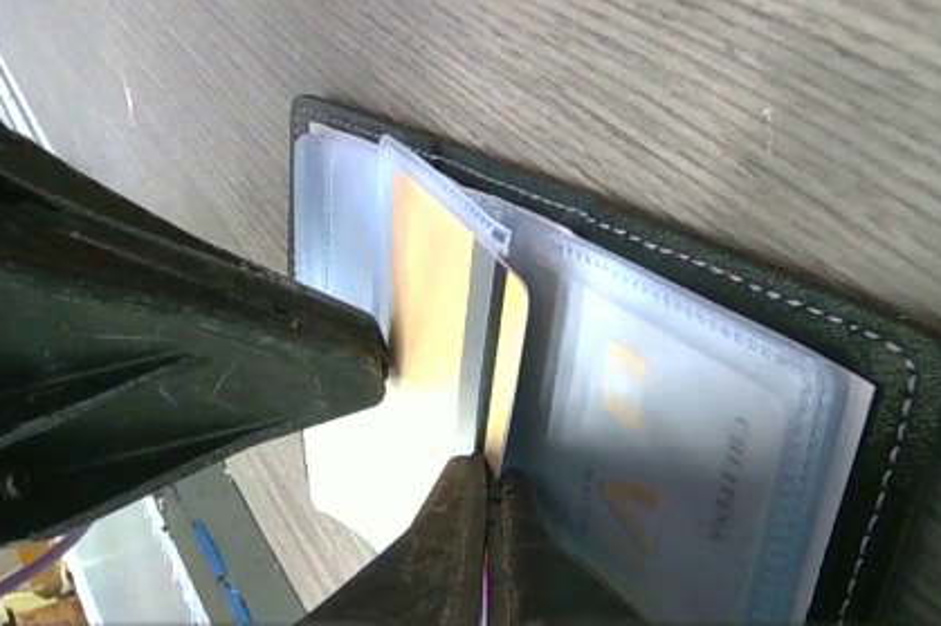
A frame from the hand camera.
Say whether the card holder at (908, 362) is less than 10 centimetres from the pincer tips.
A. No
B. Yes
B.
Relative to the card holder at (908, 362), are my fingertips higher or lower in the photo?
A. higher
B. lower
B.
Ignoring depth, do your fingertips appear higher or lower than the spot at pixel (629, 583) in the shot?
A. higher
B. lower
A.
